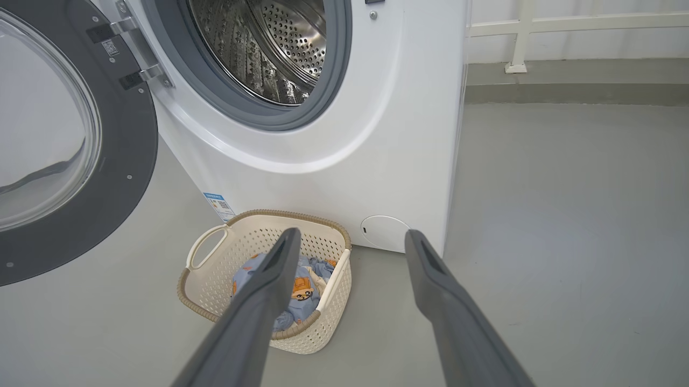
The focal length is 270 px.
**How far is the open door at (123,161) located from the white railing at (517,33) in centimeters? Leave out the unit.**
112.1

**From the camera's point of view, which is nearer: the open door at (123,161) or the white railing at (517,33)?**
open door

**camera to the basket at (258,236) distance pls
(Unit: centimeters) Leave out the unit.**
57.6

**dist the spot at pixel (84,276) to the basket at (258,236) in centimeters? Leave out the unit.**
51.5

